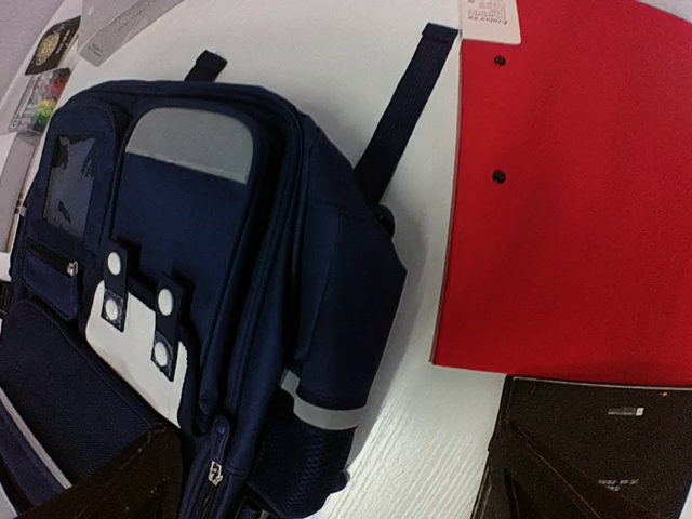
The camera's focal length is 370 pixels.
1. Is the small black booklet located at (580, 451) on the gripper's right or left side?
Right.
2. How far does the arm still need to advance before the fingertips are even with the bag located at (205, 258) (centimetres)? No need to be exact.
10 cm.
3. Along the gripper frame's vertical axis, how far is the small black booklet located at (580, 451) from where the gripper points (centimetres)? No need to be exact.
Down: 8 cm.
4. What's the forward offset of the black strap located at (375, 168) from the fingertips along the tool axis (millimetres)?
180 mm.
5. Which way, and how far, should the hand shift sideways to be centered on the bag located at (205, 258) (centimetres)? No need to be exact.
Left: 7 cm.
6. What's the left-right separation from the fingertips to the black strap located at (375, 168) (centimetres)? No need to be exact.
Right: 2 cm.
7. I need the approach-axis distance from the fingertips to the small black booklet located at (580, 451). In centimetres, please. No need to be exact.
4 cm.
